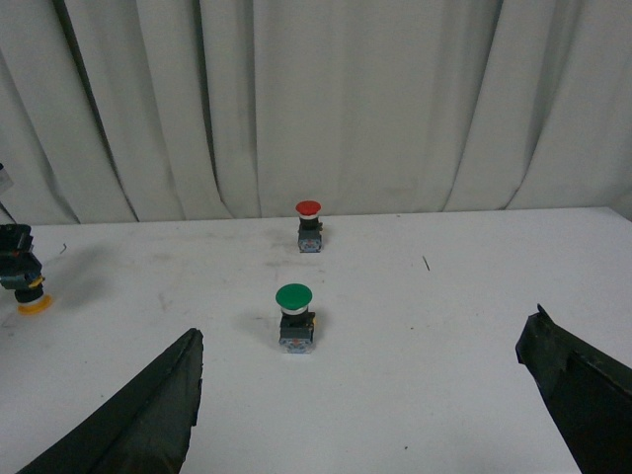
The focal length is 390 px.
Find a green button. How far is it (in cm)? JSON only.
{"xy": [292, 296], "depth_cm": 40.1}
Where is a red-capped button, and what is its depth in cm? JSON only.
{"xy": [306, 207], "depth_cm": 57.8}
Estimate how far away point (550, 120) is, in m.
0.599
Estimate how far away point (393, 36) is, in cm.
53.3
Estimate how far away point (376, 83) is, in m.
0.569
